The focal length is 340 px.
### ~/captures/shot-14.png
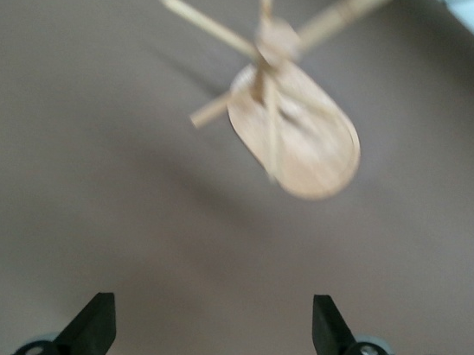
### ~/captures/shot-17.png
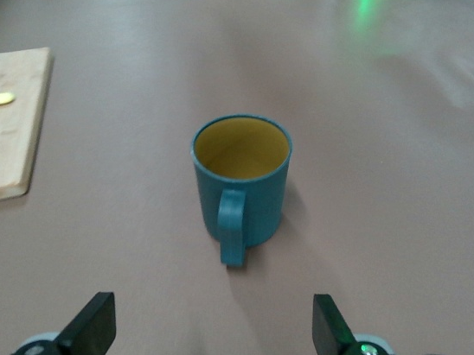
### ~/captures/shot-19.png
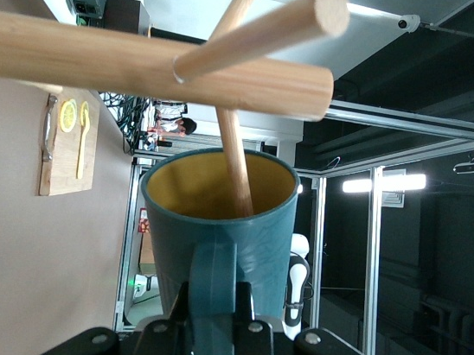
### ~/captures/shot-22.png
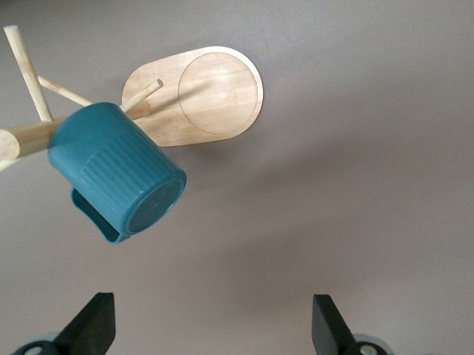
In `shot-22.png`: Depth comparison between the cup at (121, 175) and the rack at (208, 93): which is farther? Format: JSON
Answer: {"answer": "rack"}
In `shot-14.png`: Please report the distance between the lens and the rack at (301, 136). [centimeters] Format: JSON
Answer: {"answer_cm": 48.0}
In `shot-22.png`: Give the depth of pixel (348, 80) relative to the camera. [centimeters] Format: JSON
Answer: {"answer_cm": 47.4}
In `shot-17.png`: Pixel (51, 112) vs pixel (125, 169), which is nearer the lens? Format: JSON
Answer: {"answer": "pixel (125, 169)"}
